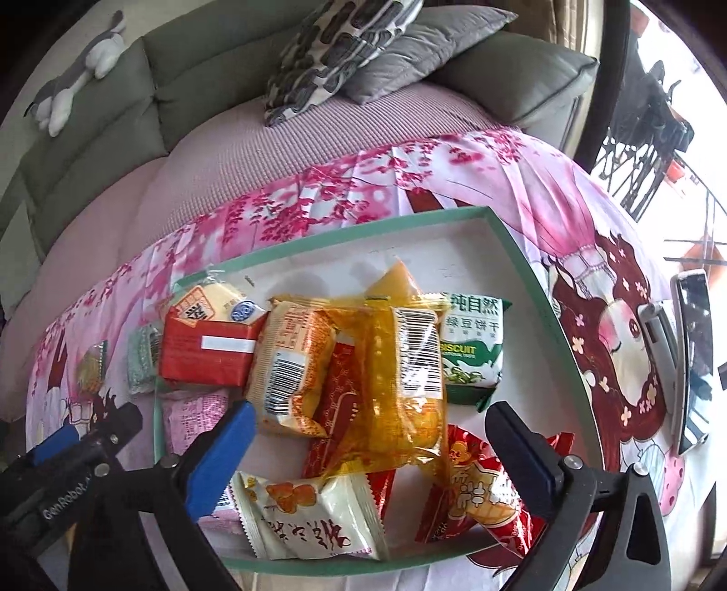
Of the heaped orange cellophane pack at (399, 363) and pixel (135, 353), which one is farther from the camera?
pixel (135, 353)
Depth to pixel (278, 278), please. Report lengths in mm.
230
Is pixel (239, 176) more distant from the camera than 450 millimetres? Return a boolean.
false
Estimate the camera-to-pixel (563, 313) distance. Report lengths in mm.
186
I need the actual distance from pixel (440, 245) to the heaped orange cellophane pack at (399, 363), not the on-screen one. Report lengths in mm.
141
